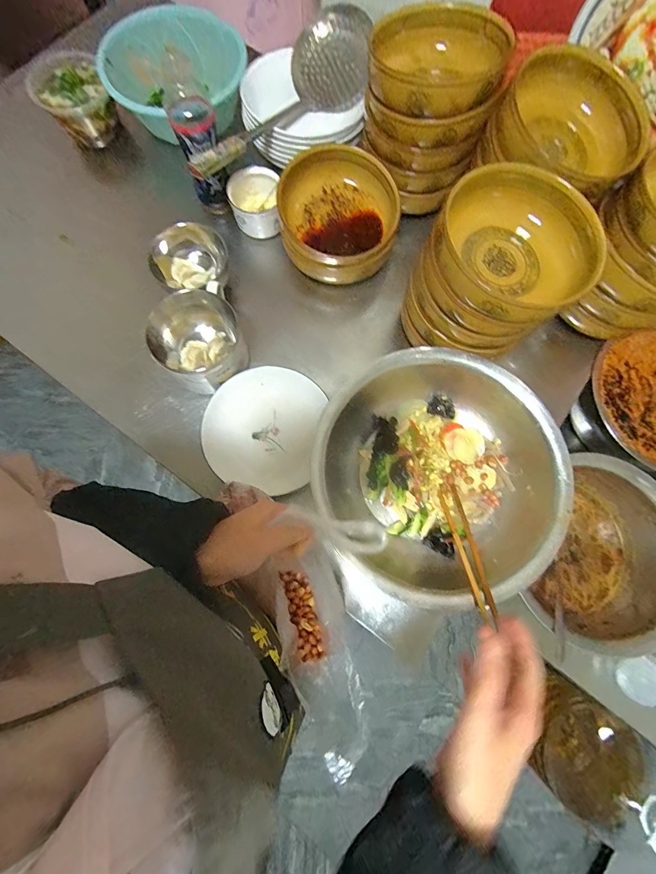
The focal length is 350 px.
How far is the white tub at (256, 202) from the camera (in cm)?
62.8
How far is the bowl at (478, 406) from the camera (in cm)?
51.5
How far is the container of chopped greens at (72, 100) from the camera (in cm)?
66.7
